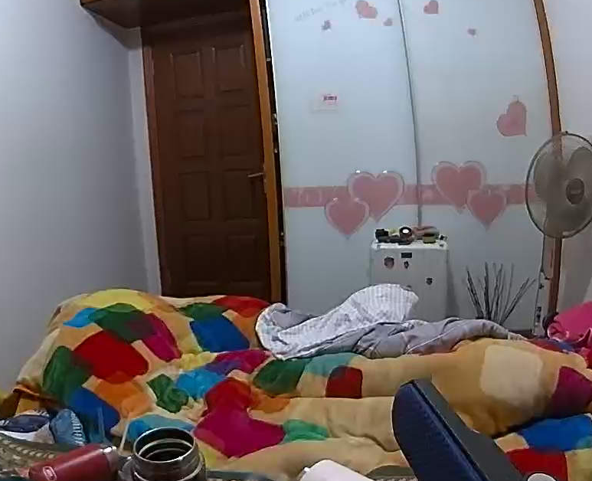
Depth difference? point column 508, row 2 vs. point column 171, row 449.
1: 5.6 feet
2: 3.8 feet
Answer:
1: 5.6 feet
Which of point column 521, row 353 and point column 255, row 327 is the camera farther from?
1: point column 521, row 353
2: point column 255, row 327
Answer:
2: point column 255, row 327
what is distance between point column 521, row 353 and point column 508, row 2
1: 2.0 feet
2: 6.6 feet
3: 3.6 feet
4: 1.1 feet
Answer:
2: 6.6 feet
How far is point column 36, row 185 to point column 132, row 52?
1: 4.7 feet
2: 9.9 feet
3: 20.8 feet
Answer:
1: 4.7 feet
